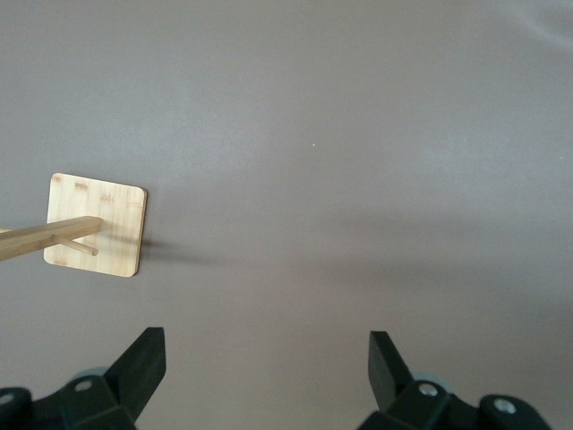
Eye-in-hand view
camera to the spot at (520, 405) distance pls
103 mm
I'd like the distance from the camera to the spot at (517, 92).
589 mm
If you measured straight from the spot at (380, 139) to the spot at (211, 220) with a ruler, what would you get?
325 mm
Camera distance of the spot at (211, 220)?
609 mm
